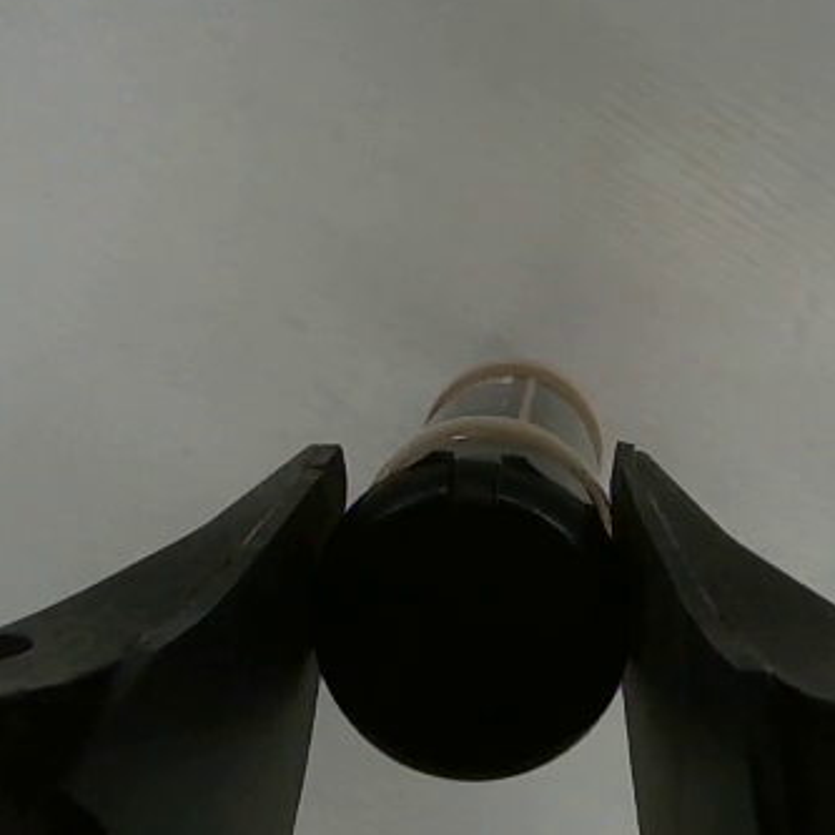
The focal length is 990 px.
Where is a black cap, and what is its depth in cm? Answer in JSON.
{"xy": [472, 588], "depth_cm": 12.3}
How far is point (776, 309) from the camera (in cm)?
25.8
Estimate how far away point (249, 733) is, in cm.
9.7
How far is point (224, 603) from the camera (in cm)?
8.8
